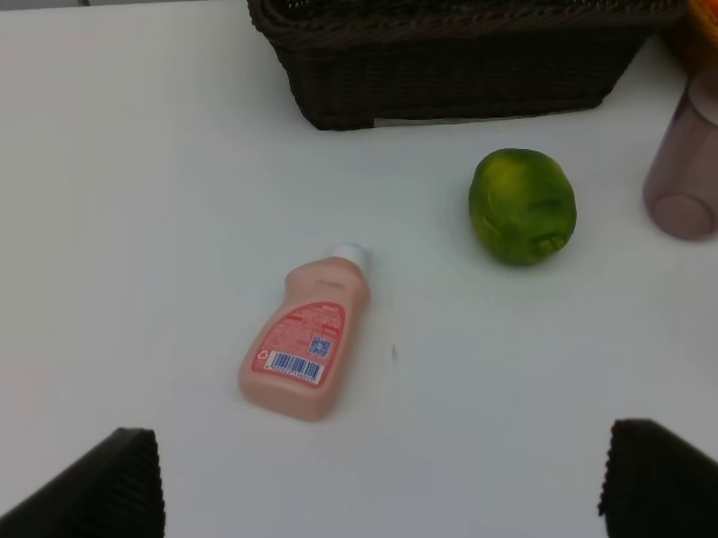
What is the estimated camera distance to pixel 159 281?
1.446 feet

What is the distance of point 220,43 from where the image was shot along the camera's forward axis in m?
0.594

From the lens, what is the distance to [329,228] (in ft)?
1.540

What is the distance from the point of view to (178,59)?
22.77 inches

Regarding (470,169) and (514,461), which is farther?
(470,169)

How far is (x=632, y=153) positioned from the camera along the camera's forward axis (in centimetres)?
51.5

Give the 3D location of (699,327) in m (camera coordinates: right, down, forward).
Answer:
(0.203, 0.035, 0.423)

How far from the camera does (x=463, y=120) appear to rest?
53.4cm

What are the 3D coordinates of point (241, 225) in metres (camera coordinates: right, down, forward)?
(-0.078, -0.029, 0.470)

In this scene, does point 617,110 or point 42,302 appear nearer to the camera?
point 42,302

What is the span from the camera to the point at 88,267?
0.447m

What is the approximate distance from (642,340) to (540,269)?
0.242ft

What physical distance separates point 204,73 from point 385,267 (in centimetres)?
23.9

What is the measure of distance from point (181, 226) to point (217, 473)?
17.5cm

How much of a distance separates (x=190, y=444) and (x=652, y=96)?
1.412 ft

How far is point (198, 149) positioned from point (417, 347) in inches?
8.84

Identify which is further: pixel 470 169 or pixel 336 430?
pixel 470 169

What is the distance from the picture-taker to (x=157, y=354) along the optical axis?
0.409 metres

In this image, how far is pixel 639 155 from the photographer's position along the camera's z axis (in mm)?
514

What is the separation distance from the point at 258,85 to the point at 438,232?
20.1 centimetres

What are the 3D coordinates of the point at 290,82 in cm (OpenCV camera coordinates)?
(-4.8, -13.1, 49.7)
